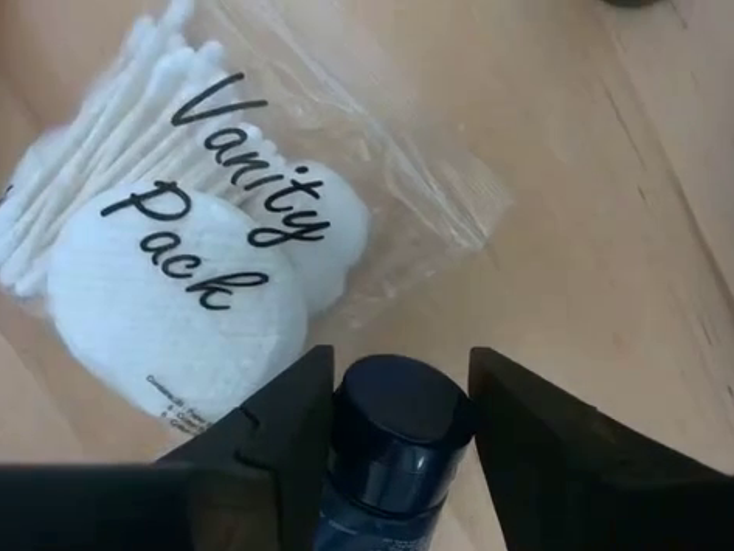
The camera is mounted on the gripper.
The small dark bottle at <398, 432> is at a depth of nine centimetres.
From the viewpoint of this photo, the spot at pixel <660, 131> is twelve centimetres away.
The camera sees the spot at pixel <304, 163> at a depth of eleven centimetres.
The 3D distance between the spot at pixel <304, 163> and the small dark bottle at <398, 432> comes to six centimetres.
The camera is separated from the spot at pixel <472, 337> by thirteen centimetres.
